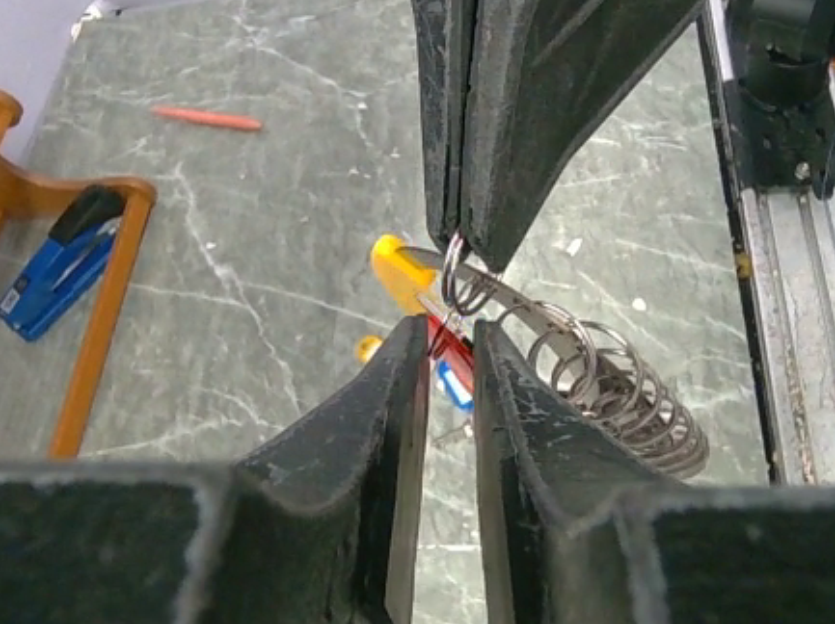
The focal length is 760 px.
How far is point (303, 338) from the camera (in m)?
0.620
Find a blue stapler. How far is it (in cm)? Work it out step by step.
Position in the image: (76, 253)
Edges: (17, 334), (117, 192)
Apparent size = √((117 − 17)² + (334 − 192)²) = 174 px
True size ≈ 15.1 cm
Depth = focal length × true size ÷ apparent size = 760 × 15.1 ÷ 174 = 66.0 cm
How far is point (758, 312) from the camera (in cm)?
54.3
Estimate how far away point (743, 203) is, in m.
0.588
